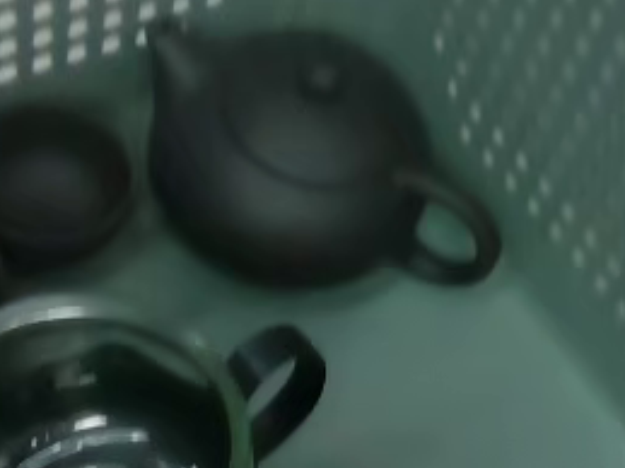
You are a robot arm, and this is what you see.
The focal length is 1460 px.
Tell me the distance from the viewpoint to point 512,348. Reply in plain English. 0.433 m from the camera.
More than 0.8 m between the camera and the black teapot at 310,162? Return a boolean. false
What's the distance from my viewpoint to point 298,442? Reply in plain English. It's 0.404 m away.
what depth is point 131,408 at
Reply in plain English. It's 0.339 m away.
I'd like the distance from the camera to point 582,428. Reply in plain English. The camera is 0.422 m from point 582,428.
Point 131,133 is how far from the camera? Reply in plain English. It's about 0.436 m away.
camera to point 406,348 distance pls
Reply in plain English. Depth: 0.426 m.
